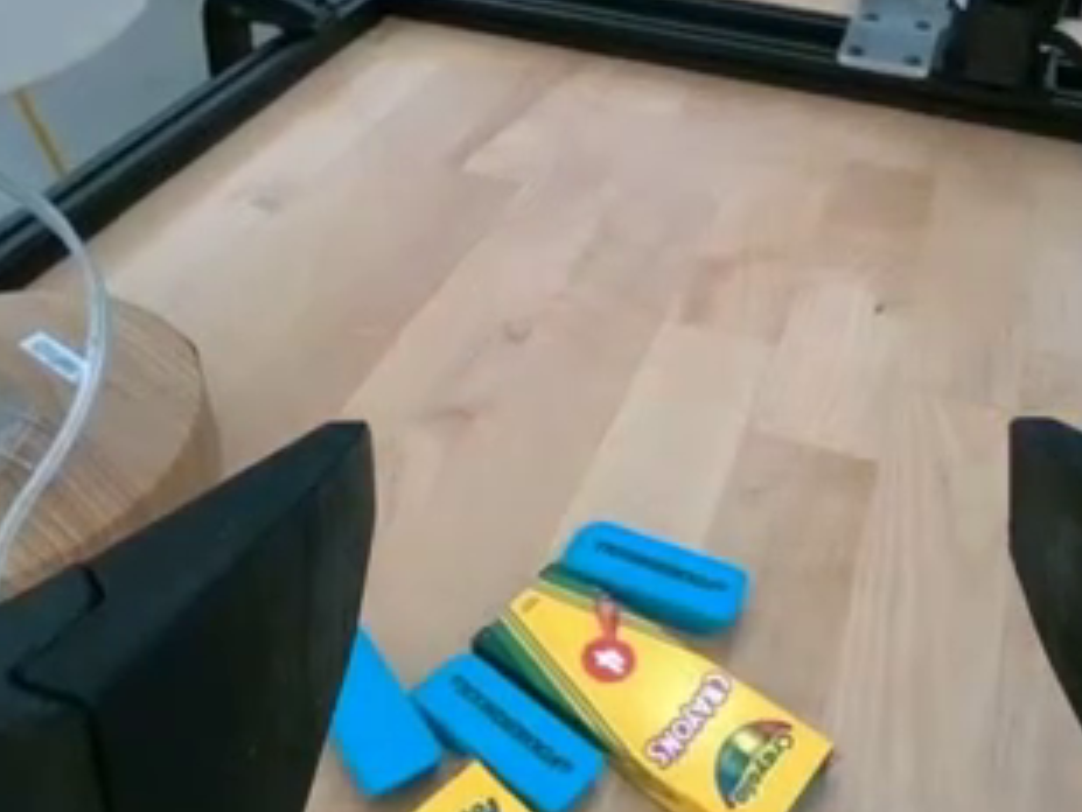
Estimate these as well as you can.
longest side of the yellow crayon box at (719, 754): 0.09 m
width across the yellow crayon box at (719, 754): 0.04 m
